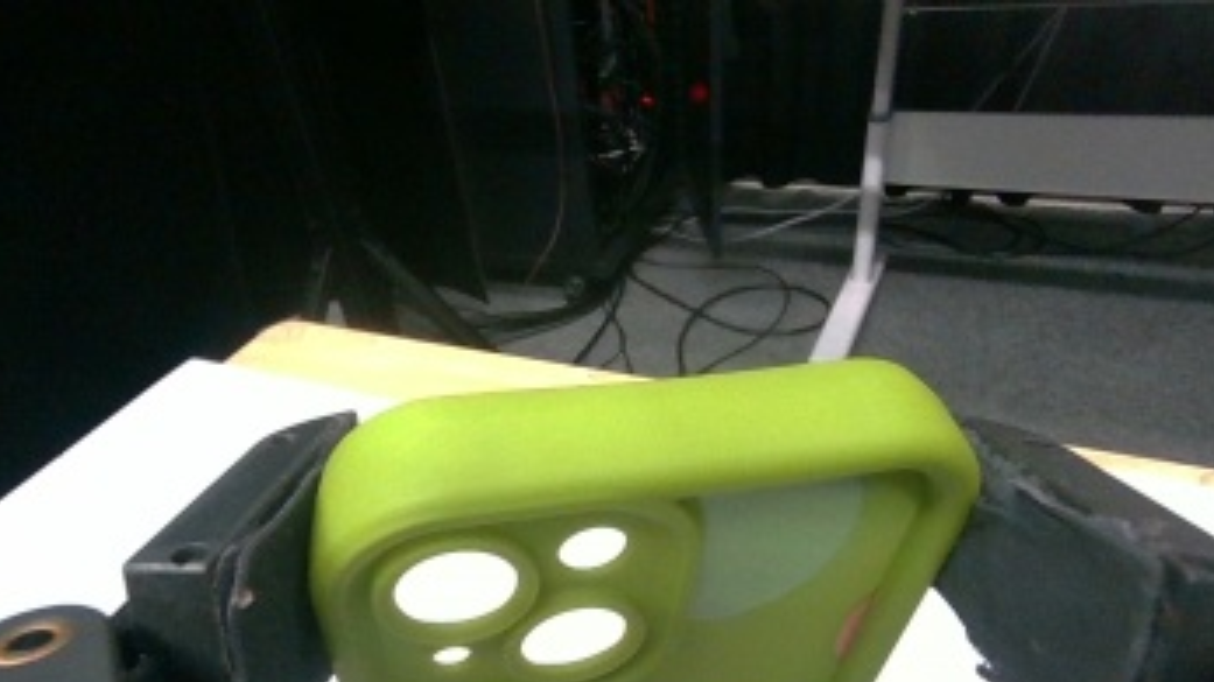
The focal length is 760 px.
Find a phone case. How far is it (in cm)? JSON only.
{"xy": [627, 561], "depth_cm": 8.2}
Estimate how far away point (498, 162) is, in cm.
157.4
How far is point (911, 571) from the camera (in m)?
0.088
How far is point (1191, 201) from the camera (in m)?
1.337
